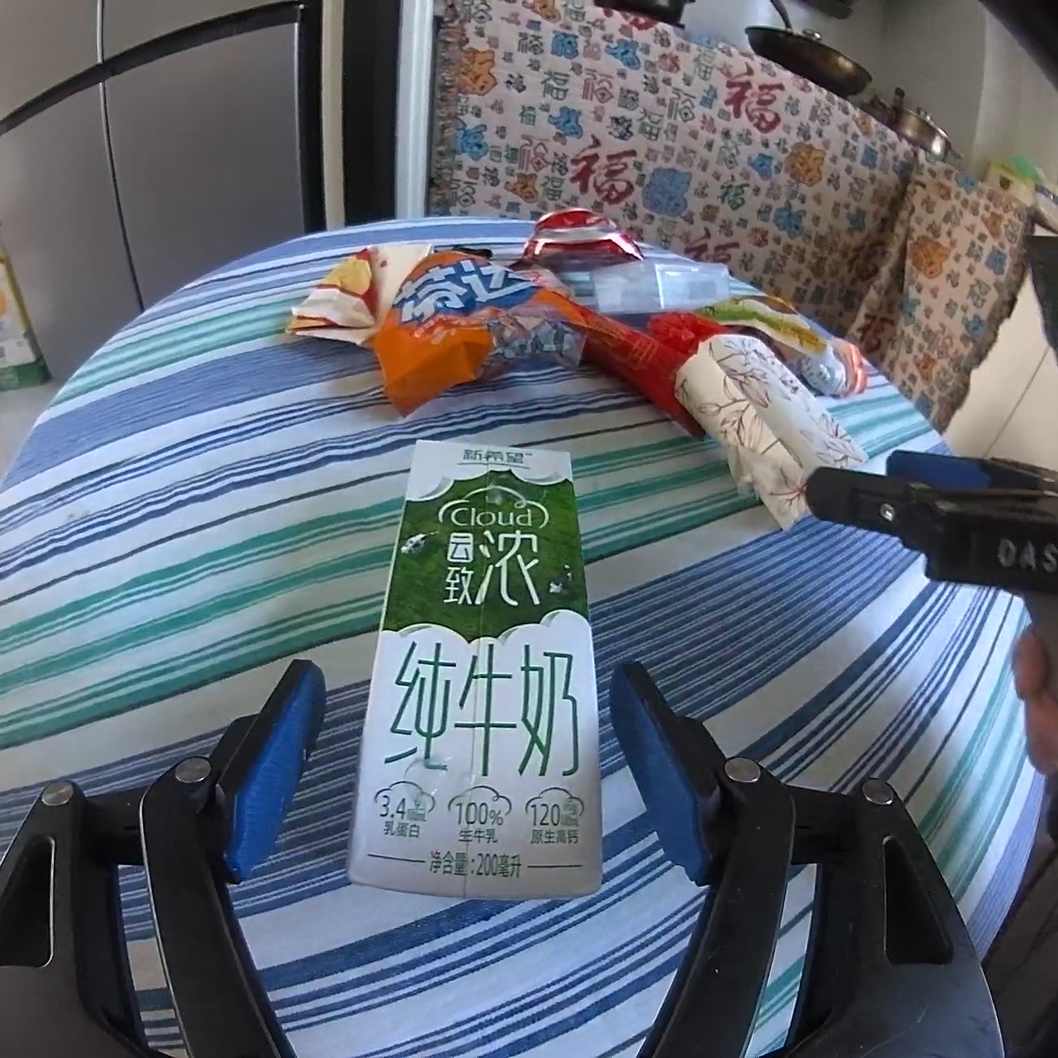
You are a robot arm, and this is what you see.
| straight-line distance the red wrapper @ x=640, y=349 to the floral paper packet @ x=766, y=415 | 8.1 cm |
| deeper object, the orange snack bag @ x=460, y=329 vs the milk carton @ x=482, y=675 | The orange snack bag |
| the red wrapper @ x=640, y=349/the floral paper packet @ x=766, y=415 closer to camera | The floral paper packet |
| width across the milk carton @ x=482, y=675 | 5.1 cm |
